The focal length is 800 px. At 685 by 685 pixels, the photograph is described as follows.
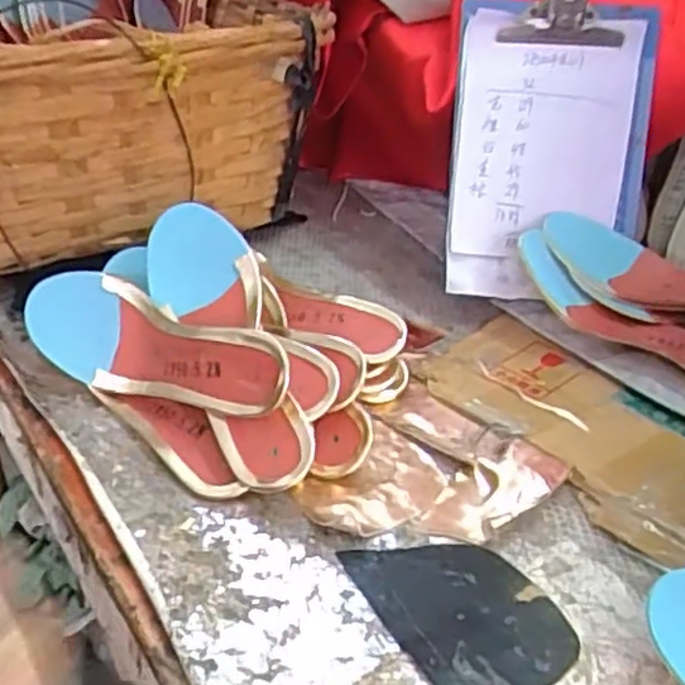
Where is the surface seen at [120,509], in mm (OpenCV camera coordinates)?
(-124, 94, 449)

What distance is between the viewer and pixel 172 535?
0.433 meters

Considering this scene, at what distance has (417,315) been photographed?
62.2 centimetres

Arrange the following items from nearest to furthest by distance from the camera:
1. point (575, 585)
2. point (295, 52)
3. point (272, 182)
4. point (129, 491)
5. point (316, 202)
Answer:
point (575, 585) → point (129, 491) → point (295, 52) → point (272, 182) → point (316, 202)

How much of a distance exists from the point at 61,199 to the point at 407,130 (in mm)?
367

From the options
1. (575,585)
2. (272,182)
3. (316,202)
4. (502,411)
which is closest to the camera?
(575,585)

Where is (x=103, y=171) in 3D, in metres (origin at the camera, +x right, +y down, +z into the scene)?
(-0.164, -0.118, 0.553)

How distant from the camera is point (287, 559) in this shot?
0.423 metres

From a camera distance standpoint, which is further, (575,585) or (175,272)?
(175,272)

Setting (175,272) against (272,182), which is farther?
(272,182)

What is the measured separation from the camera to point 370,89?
2.584ft

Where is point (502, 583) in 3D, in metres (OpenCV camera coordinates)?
(0.081, 0.122, 0.408)

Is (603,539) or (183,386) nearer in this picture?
(603,539)

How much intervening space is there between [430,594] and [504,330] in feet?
0.824

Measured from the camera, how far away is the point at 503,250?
60.8 cm

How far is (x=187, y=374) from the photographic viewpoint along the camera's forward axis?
0.486 m

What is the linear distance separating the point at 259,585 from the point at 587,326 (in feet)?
0.943

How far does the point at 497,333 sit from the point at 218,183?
23.7 cm

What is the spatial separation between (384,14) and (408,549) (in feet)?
1.606

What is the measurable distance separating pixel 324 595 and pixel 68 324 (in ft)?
0.848

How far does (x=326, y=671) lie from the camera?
364mm

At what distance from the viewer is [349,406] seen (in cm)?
48.0

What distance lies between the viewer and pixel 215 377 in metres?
0.470
